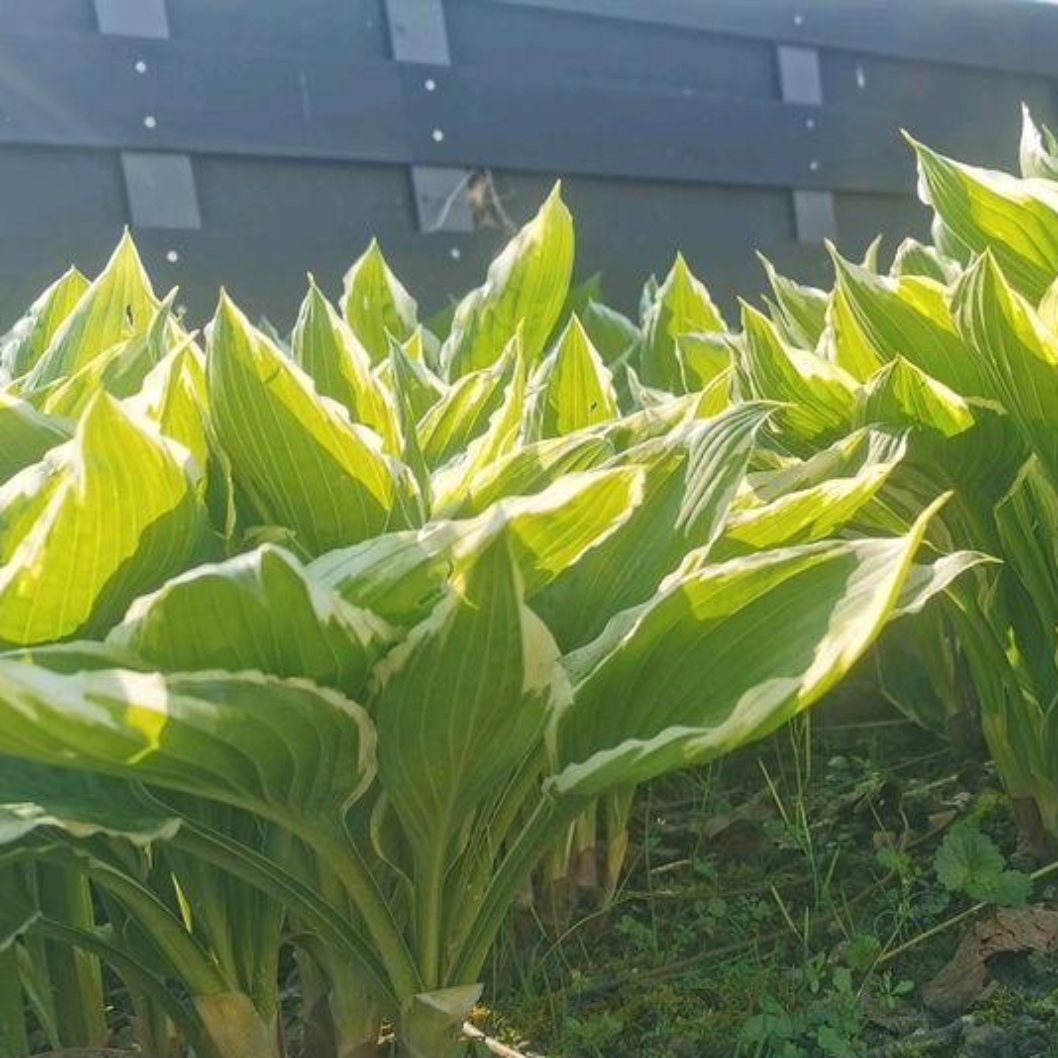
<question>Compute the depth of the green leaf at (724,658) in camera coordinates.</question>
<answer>It's roughly 80.3 cm from the lens.</answer>
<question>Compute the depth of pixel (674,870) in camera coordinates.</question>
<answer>It's roughly 112.8 cm from the lens.</answer>
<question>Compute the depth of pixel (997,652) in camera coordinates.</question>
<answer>It's roughly 105.0 cm from the lens.</answer>
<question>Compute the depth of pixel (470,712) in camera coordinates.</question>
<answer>It's roughly 77.0 cm from the lens.</answer>
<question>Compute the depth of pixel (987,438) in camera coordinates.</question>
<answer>It's roughly 96.6 cm from the lens.</answer>
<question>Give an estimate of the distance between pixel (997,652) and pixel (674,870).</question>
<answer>It's about 21.3 cm.</answer>
